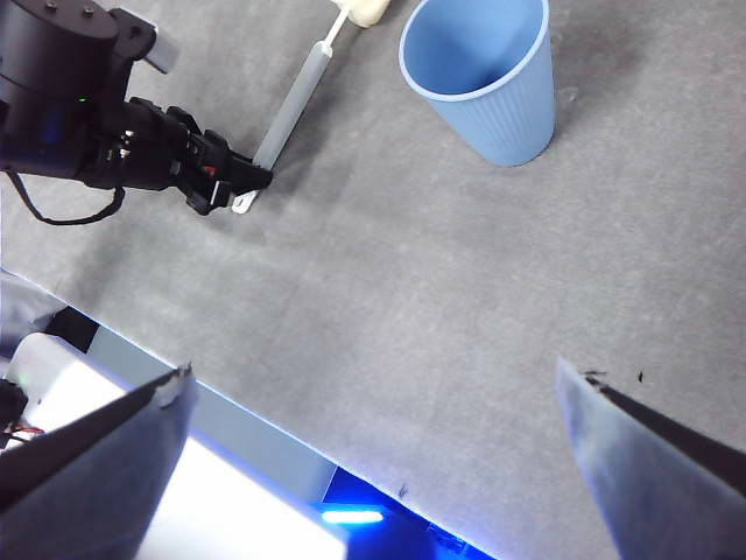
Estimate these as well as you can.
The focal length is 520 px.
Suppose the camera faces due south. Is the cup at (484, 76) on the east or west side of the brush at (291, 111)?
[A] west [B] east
A
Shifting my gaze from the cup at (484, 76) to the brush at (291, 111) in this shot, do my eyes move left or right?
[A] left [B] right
A
